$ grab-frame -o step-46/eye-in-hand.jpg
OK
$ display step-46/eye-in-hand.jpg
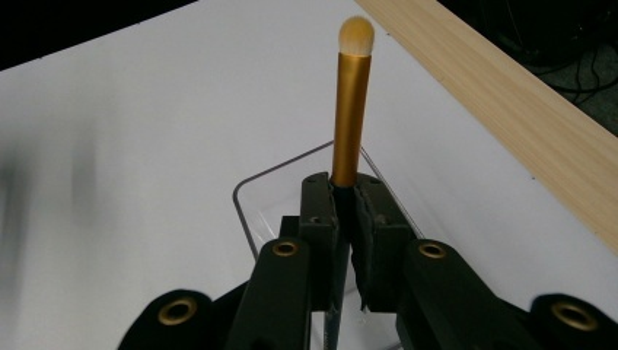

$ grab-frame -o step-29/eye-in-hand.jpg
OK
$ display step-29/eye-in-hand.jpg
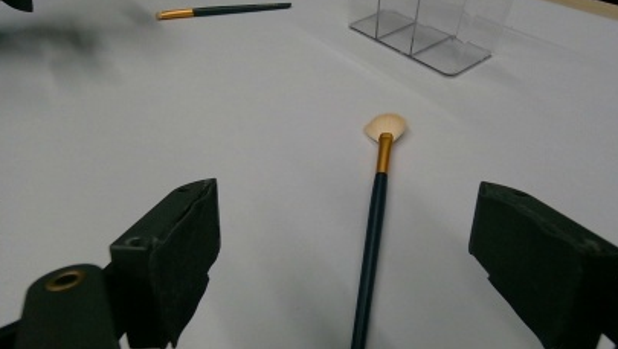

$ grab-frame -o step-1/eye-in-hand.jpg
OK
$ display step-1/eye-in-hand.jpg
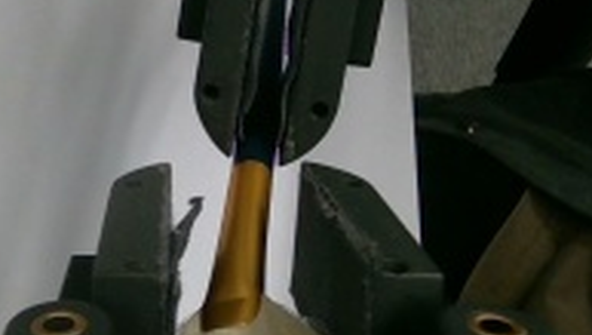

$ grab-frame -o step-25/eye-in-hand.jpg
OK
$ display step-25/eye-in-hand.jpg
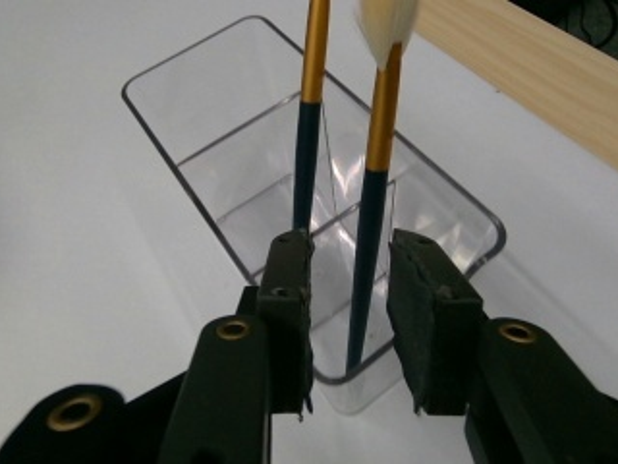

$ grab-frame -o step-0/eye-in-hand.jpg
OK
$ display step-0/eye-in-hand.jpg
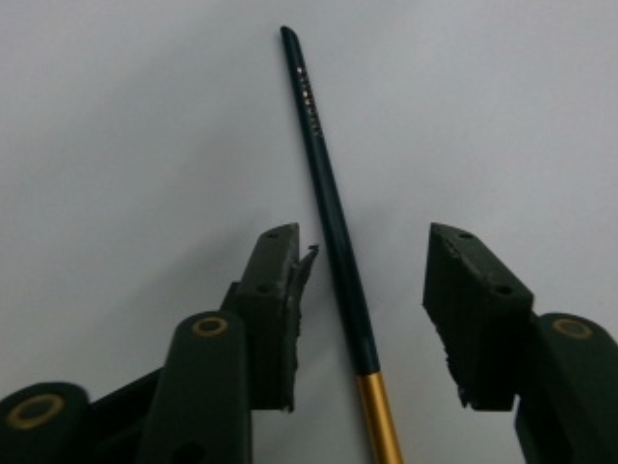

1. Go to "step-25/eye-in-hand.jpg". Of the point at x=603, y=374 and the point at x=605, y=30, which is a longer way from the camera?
The point at x=605, y=30.
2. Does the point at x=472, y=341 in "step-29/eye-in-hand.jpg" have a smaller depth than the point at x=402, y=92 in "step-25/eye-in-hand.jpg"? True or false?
True.
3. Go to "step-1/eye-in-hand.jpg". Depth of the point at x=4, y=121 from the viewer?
21.9cm.
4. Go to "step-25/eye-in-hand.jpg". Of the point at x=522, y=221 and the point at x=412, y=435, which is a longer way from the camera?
The point at x=522, y=221.
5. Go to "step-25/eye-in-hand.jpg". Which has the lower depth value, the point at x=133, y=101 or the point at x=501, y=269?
The point at x=133, y=101.
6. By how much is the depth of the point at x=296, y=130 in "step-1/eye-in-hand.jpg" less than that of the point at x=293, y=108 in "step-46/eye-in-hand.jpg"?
18.1cm.
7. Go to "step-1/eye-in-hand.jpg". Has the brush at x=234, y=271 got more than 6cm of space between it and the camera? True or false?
True.
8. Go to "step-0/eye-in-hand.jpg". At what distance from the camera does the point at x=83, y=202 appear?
12.8cm.
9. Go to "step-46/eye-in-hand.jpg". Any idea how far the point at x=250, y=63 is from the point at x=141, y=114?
12.2cm.
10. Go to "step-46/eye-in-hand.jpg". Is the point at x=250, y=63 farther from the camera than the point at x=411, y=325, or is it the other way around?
The point at x=250, y=63.
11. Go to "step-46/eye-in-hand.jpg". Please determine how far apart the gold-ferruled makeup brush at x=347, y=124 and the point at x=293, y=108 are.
21.4cm.
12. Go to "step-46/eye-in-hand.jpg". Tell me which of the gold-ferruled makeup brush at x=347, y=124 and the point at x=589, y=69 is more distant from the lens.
The point at x=589, y=69.
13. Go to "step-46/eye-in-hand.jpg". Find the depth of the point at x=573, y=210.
24.3cm.
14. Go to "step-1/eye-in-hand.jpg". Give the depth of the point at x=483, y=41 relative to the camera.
122.8cm.
